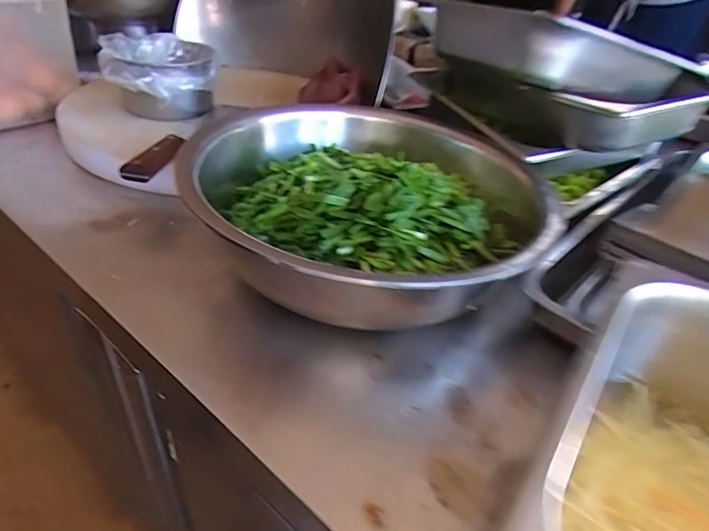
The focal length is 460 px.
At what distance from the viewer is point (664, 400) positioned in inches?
13.02

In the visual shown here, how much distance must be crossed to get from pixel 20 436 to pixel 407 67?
1.24 m

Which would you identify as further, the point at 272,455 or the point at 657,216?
the point at 657,216

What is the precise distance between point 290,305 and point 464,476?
7.50 inches

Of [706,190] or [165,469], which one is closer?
[706,190]

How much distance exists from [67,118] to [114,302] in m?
0.39

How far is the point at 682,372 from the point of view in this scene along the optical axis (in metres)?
0.32

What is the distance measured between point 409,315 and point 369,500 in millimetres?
160

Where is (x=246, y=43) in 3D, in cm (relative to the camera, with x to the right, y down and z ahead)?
(-21.6, -44.6, 91.7)

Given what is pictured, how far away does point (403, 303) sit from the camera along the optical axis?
1.365 ft

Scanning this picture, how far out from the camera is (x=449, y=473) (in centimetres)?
32.3

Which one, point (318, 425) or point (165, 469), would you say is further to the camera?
point (165, 469)

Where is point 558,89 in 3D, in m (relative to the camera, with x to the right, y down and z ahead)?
(0.232, -0.200, 0.521)

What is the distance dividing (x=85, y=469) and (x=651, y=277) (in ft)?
3.94

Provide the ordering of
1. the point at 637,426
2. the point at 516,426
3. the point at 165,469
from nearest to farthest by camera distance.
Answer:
the point at 637,426
the point at 516,426
the point at 165,469

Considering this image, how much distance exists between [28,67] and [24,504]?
0.91 m

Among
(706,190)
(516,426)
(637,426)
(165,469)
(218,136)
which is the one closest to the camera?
(637,426)

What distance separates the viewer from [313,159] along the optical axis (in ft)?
1.63

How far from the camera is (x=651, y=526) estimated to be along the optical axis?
266 millimetres

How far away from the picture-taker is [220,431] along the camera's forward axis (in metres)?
0.35

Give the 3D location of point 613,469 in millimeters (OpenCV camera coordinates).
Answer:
(167, 132, 295)

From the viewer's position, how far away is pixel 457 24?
1.832 feet

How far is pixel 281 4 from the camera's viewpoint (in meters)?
0.84
